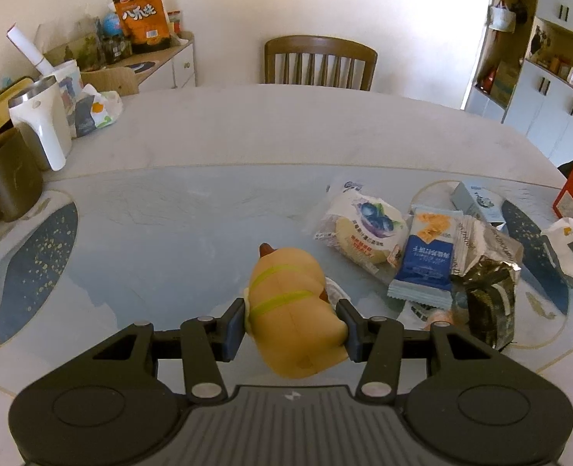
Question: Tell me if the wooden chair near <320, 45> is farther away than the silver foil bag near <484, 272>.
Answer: Yep

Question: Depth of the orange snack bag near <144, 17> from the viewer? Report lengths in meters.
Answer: 0.683 meters

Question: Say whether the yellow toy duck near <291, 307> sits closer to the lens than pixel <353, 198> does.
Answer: Yep

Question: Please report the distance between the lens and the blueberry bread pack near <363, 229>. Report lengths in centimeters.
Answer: 22.2 centimeters

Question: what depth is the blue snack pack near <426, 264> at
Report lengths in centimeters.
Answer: 20.8 centimeters

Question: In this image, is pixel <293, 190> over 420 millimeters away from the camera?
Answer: Nope

